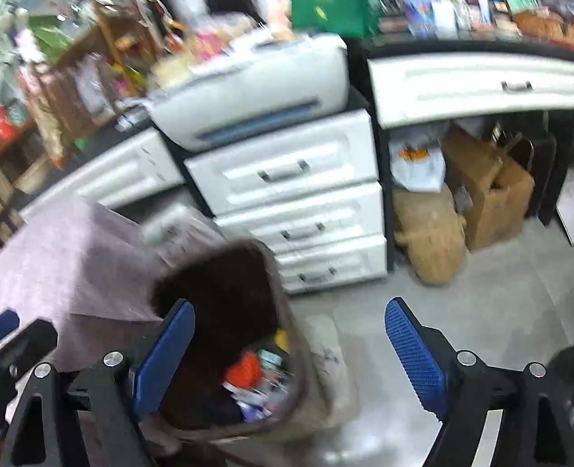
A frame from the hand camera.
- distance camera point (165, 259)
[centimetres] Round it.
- approximately 75 centimetres
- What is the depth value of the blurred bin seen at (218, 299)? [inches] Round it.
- approximately 20 inches
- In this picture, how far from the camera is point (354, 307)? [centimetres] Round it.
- approximately 87 centimetres
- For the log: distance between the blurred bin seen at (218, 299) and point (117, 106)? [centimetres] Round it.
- approximately 69 centimetres
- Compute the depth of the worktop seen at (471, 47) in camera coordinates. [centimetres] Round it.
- approximately 39 centimetres
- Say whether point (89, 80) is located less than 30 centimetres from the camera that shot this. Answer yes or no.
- no
